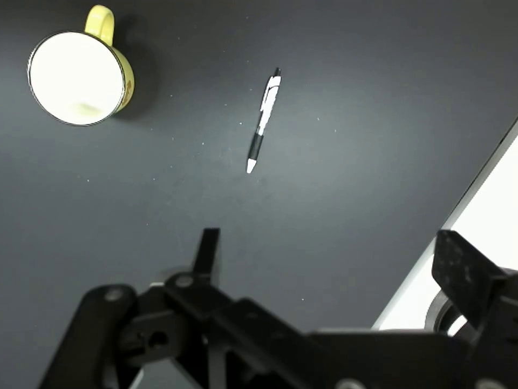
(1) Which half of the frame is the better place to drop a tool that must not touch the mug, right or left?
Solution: Right
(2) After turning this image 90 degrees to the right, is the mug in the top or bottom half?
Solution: Top
